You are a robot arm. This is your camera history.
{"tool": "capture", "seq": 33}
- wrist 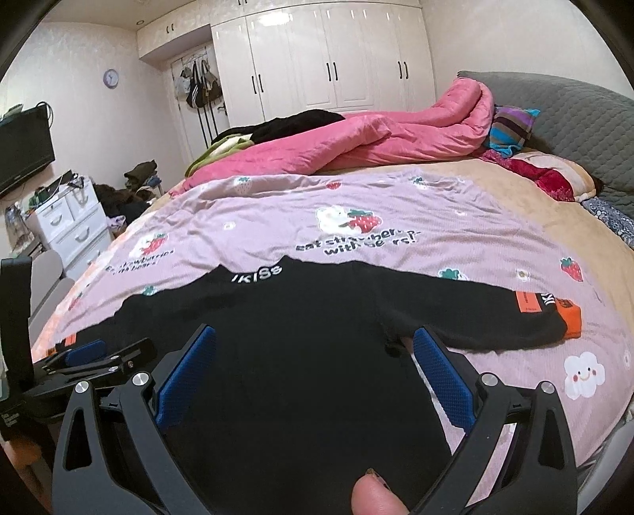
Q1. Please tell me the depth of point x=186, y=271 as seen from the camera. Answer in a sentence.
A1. It's 0.46 m away.

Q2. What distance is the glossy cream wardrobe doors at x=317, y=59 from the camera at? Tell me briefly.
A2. 1.91 m.

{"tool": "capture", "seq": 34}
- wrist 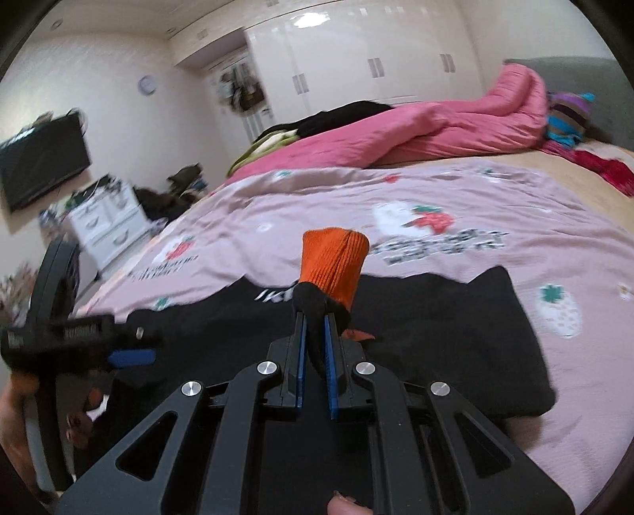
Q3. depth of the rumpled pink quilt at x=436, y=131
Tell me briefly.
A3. Maybe 0.75 m.

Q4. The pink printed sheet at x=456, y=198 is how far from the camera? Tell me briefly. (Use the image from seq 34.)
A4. About 0.42 m from the camera.

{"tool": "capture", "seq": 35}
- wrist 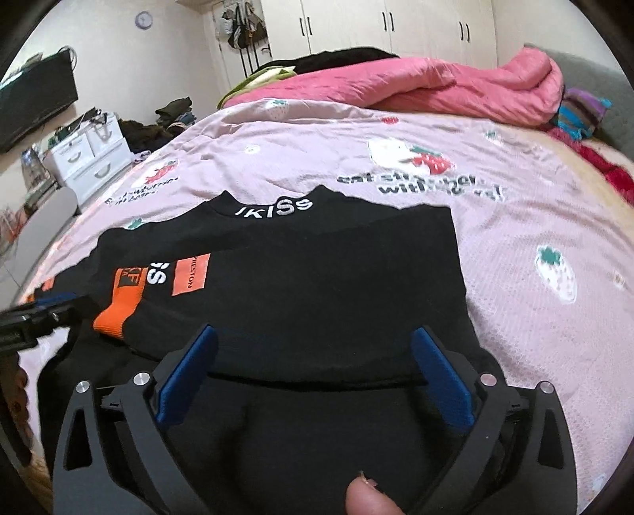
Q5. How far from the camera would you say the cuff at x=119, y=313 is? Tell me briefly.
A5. Roughly 0.17 m.

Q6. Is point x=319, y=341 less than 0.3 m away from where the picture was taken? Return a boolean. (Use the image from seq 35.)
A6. True

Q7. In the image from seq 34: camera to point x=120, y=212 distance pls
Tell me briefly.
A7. 1.21 m from the camera.

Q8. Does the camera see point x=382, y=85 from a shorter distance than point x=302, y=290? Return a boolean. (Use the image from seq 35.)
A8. False

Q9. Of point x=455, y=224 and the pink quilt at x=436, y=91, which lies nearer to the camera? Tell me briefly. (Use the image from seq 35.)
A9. Should be point x=455, y=224.

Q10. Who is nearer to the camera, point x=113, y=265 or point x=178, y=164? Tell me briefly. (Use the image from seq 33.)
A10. Point x=113, y=265.

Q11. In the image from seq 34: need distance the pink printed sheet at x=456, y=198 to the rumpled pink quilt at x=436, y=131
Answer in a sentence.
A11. I get 0.53 m.

